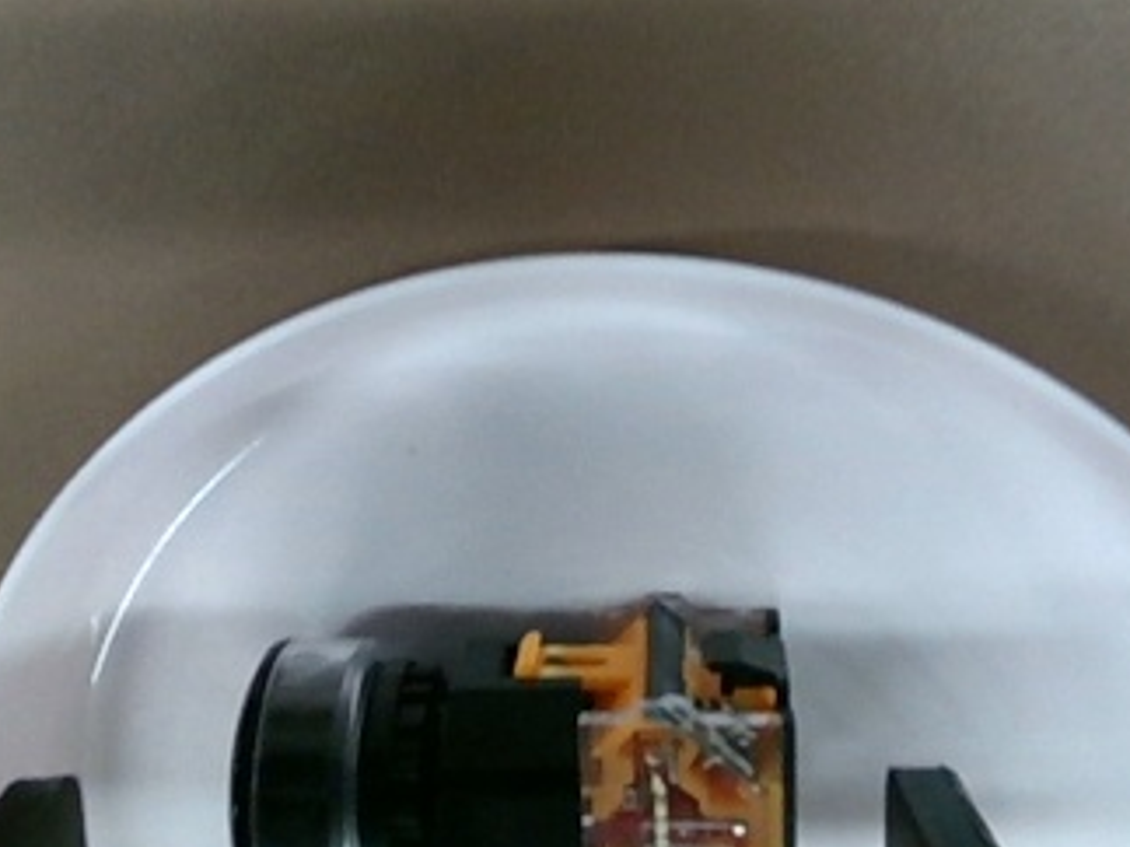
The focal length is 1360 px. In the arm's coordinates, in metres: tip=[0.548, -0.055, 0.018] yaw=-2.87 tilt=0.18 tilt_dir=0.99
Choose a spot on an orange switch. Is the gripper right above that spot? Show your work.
Orange switch: at (516, 810)
Spot straight below the gripper: (485, 795)
Gap right in the picture ≈ 0.005 m
Gap up in the picture ≈ 0.002 m
Picture right, in the arm's axes = (cos(yaw), sin(yaw)) = (cos(-2.87), sin(-2.87)) = (-0.963, -0.268)
Picture up, in the arm's axes = (-sin(yaw), cos(yaw)) = (0.268, -0.963)
Move = gap right · picture right + gap up · picture up = 0.005 · (-0.963, -0.268) + 0.002 · (0.268, -0.963) = (-0.004, -0.003) m
Goal = tip + move = (0.548, -0.055) + (-0.004, -0.003) = (0.544, -0.058) m
Distance to move = √((-0.004)² + (-0.003)²) = 0.005 m
Lined up (within 0.02 m)? 0.005 < 0.02, so yes
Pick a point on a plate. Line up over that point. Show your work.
Plate: at (1058, 509)
Spot straight below the gripper: (485, 795)
Gap right in the picture ≈ 0.068 m
Gap up in the picture ≈ 0.033 m
Picture right, in the arm's axes = (cos(yaw), sin(yaw)) = (cos(-2.87), sin(-2.87)) = (-0.963, -0.268)
Picture up, in the arm's axes = (-sin(yaw), cos(yaw)) = (0.268, -0.963)
Move = gap right · picture right + gap up · picture up = 0.068 · (-0.963, -0.268) + 0.033 · (0.268, -0.963) = (-0.057, -0.050) m
Goal = tip + move = (0.548, -0.055) + (-0.057, -0.050) = (0.491, -0.105) m
Distance to move = √((-0.057)² + (-0.050)²) = 0.076 m
Lined up already (within 0.02 m)? 0.076 ≥ 0.02, so no
